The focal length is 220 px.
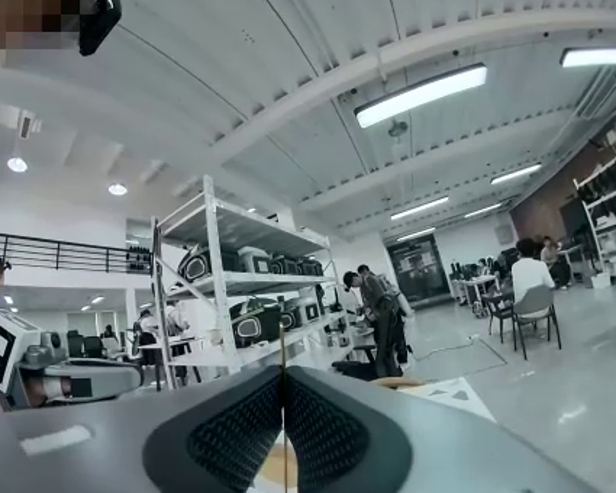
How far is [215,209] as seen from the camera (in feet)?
3.626

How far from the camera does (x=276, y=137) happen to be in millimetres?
2179

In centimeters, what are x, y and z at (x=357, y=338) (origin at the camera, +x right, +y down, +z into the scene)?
(67.7, 123.2, 277.6)

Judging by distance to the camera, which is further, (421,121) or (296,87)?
(421,121)

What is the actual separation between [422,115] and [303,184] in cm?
182.7

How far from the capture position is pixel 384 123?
90.43 inches

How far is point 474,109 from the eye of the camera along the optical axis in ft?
7.069

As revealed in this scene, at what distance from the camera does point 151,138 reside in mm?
1459

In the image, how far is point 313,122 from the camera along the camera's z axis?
2.101 meters

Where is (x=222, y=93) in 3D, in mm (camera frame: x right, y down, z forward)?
(-668, -1252, 1515)

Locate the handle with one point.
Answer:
[283,345]

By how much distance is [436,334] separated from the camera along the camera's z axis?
363.3 centimetres

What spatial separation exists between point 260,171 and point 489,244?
5.492 metres

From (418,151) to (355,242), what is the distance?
280.7 centimetres

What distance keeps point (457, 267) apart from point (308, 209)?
404.6 cm

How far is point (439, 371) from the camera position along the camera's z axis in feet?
7.206

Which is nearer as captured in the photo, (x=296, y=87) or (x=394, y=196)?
(x=296, y=87)

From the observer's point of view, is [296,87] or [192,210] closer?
[192,210]
